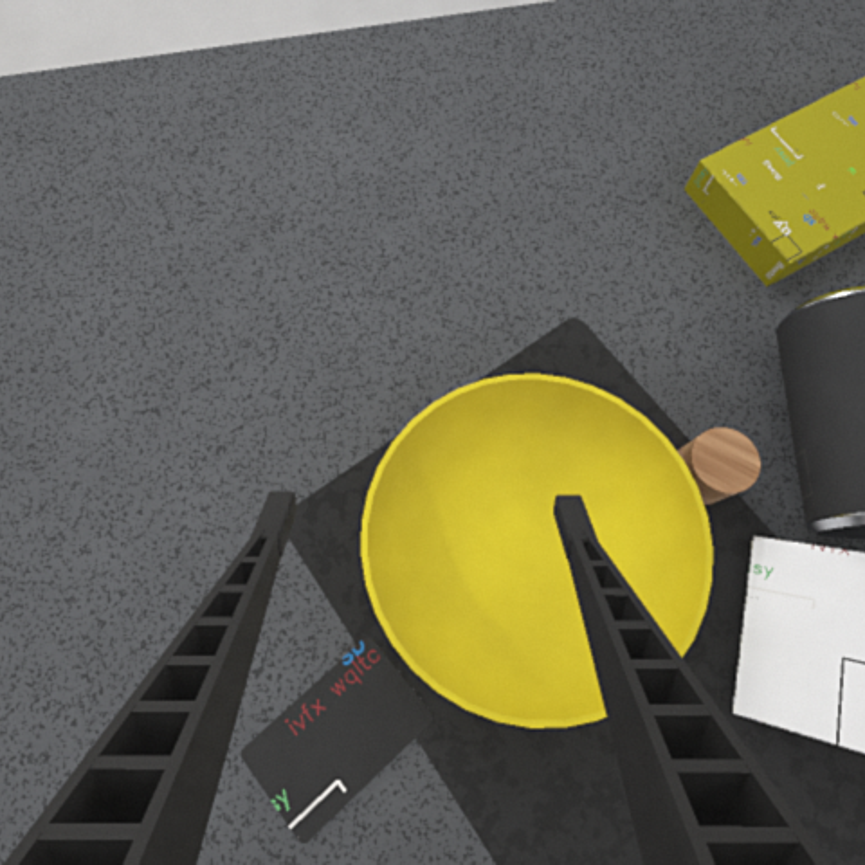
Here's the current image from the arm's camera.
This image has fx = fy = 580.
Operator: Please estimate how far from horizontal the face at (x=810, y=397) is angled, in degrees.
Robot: approximately 75 deg
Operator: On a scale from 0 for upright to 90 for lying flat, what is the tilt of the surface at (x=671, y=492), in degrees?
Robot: approximately 29 deg
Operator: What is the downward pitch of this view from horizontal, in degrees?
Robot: approximately 73 deg
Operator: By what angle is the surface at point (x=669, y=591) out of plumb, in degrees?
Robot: approximately 38 deg
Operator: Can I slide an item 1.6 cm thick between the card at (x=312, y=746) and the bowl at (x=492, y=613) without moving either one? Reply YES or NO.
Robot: YES
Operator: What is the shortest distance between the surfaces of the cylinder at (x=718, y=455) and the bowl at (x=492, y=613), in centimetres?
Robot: approximately 0.9 cm
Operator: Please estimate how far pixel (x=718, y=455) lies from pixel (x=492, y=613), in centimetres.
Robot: approximately 14.4 cm
